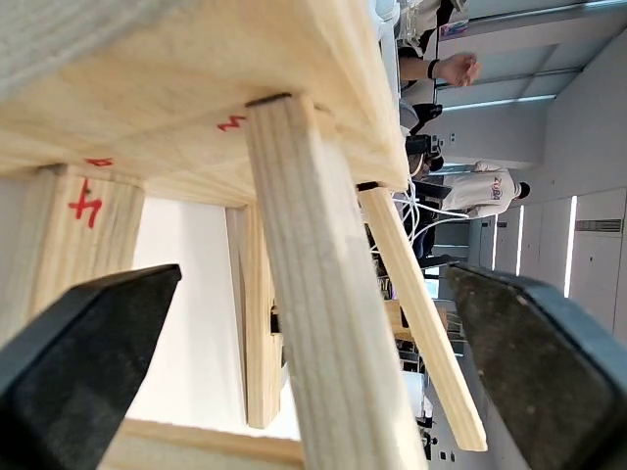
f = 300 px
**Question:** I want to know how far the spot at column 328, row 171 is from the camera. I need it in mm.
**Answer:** Approximately 63 mm.

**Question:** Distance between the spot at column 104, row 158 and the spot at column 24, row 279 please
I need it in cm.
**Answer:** About 5.2 cm.

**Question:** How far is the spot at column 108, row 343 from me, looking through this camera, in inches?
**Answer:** 2.6 in or so.

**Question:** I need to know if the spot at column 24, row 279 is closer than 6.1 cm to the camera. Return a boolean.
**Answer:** false

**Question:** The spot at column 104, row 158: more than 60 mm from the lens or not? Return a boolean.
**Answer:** true

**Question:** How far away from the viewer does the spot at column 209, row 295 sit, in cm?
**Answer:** It's about 22.4 cm away.

